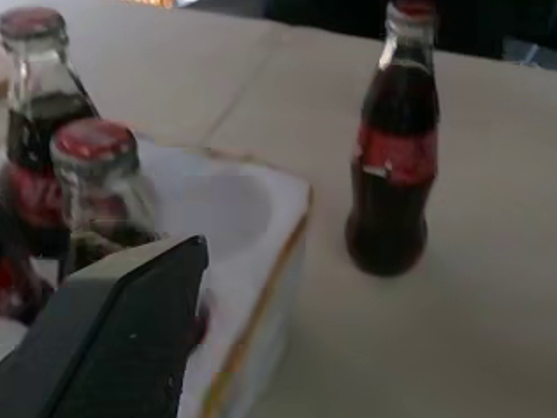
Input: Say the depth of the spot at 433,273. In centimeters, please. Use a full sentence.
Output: In this image, the depth of the spot at 433,273 is roughly 46.0cm.
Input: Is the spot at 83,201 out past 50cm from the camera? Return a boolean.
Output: false
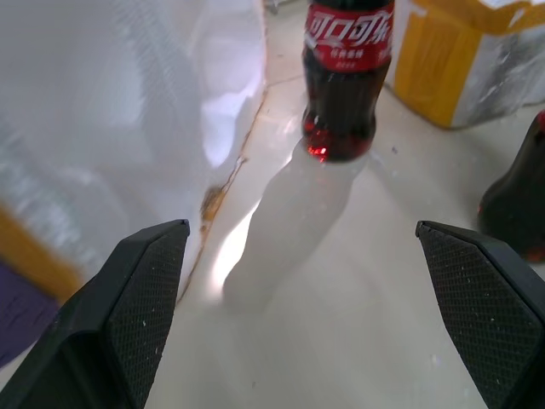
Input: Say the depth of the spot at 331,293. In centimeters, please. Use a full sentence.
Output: In this image, the depth of the spot at 331,293 is roughly 20.0cm.
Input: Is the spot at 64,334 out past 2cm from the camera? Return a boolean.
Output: true
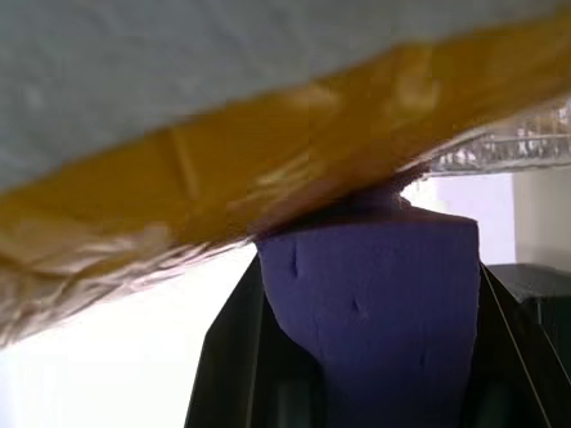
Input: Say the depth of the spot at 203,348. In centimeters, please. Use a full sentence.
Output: In this image, the depth of the spot at 203,348 is roughly 6.5cm.
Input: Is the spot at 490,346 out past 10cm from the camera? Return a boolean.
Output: false
